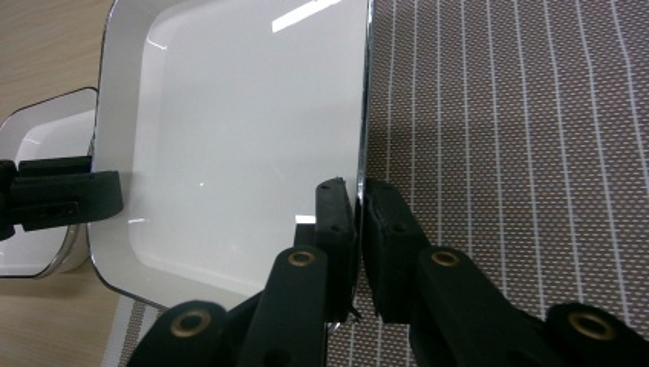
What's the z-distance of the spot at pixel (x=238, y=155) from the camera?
14.2 cm
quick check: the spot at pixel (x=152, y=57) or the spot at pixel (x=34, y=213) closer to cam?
the spot at pixel (x=34, y=213)
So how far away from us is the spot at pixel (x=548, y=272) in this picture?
13.1 cm
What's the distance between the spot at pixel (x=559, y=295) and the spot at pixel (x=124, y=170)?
20.8 cm
